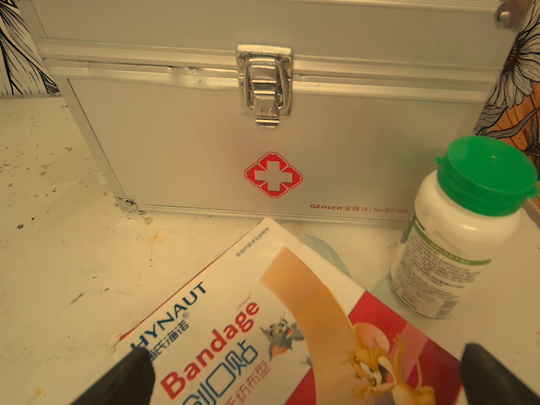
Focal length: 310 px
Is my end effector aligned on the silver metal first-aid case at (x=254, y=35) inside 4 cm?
Nope.
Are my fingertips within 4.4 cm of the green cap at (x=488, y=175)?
Nope.
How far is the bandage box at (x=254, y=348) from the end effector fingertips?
Approximately 6.0 cm.
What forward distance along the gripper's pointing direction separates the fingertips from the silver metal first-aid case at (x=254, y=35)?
Approximately 11.0 cm.
